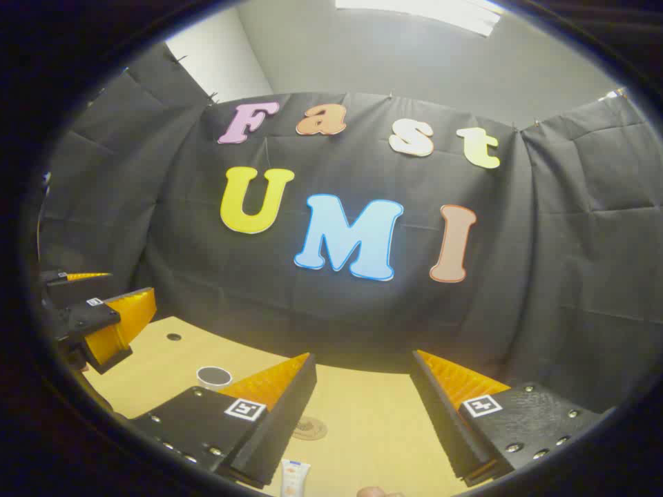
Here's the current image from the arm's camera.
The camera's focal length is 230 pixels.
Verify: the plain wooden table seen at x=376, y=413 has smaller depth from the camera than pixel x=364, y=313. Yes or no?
yes
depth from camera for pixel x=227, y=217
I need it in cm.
around 85.3 cm
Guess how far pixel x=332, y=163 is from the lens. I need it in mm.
around 822 mm
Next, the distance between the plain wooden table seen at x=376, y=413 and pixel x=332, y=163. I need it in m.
around 0.945 m
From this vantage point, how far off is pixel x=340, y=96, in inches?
around 34.4 in
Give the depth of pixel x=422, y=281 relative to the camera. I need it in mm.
around 697 mm
